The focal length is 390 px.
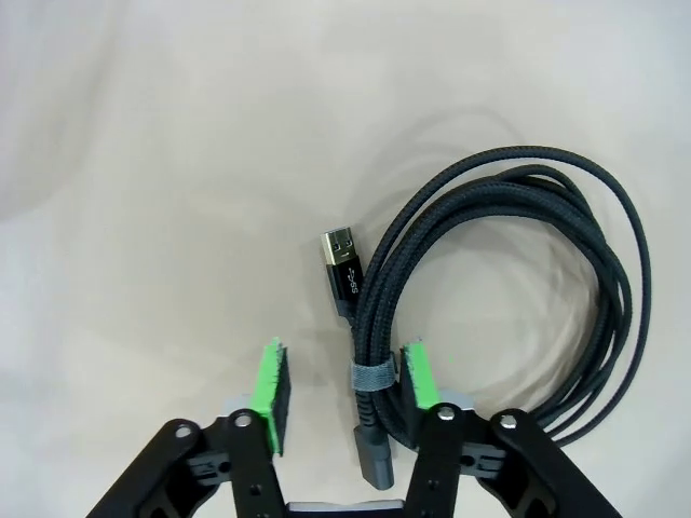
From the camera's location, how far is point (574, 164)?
0.143 m

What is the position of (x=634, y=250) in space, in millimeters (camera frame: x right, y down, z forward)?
(150, -8, 164)

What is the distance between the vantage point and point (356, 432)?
15.7 centimetres

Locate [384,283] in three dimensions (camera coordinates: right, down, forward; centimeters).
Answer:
(1.5, 0.6, 14.1)

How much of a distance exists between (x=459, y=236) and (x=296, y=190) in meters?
0.069

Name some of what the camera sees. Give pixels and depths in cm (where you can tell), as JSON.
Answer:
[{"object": "grey tie", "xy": [373, 376]}, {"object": "cables", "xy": [380, 292]}, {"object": "silver USB plug", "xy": [343, 264], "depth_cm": 14.7}]

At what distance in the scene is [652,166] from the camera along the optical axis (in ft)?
0.517

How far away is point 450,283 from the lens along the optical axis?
0.160 m

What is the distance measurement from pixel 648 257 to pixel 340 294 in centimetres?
15.8

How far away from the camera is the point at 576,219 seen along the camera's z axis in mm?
143

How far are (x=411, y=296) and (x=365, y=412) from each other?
0.051 m

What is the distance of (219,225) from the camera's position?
150mm

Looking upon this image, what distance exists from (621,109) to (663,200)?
0.055 meters

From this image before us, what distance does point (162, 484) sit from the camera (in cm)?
7.8

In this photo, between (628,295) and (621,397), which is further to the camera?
(621,397)

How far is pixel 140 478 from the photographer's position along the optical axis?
77 millimetres

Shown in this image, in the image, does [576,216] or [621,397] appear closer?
[576,216]
